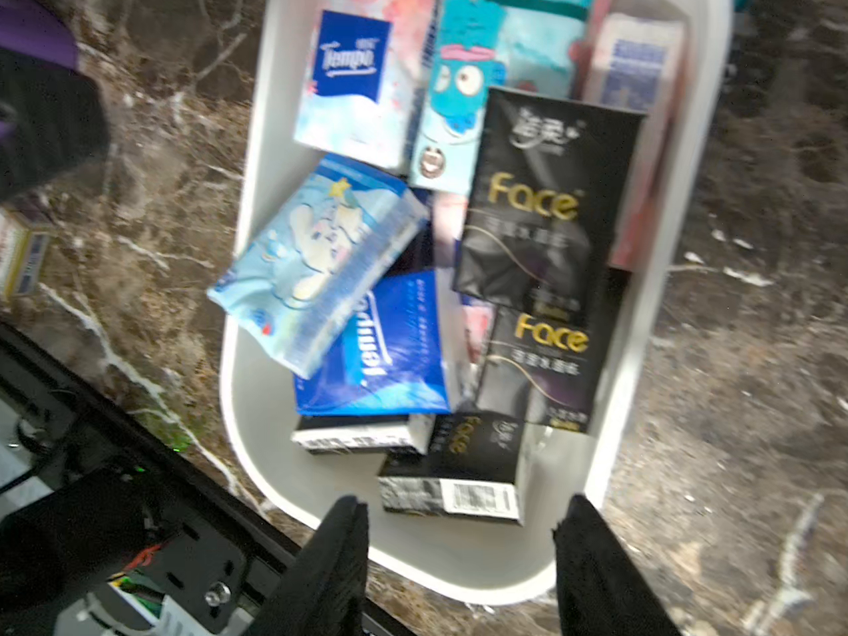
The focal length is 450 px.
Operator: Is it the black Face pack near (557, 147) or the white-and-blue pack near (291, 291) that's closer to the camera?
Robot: The black Face pack, I think.
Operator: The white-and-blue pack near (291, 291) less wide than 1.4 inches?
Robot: No.
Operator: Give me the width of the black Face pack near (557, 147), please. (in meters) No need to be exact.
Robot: 0.04 meters
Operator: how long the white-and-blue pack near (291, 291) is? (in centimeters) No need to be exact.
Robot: Somewhere around 7 centimeters.
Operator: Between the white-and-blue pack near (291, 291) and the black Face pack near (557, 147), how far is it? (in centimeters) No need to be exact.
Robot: It's about 10 centimeters.
